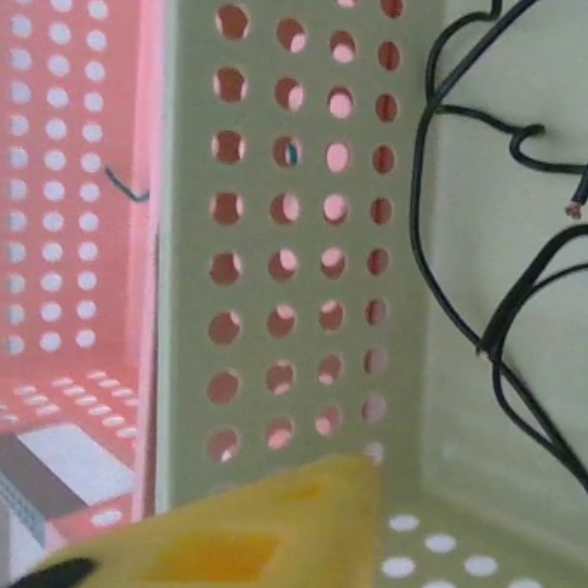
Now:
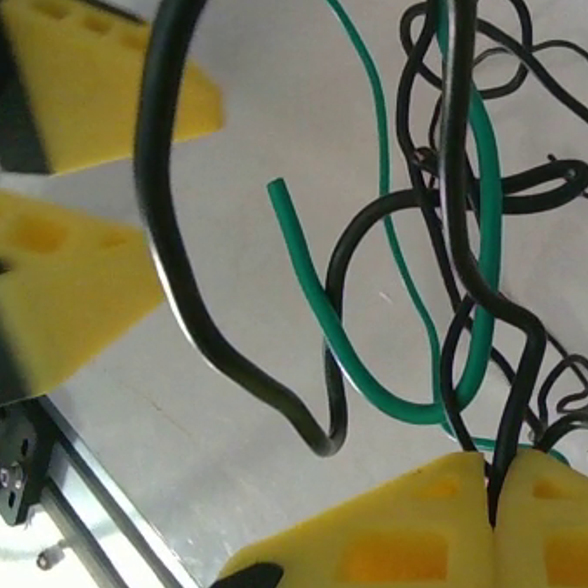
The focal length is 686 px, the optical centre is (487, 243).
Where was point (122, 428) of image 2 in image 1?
out of view
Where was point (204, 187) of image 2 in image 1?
out of view
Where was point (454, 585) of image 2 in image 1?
on the gripper
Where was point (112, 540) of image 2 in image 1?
out of view
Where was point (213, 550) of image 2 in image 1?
out of view
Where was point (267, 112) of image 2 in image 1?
out of view
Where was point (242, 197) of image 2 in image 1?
out of view
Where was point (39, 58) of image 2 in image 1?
out of view
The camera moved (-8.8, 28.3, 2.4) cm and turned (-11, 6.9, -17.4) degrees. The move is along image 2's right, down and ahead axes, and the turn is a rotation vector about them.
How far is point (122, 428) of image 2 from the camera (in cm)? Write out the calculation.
In image 1: out of view, so can't triangulate
Depth by eye ≈ 33.6 cm
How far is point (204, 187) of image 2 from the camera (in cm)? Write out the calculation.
In image 1: out of view, so can't triangulate
Depth by eye ≈ 29.9 cm
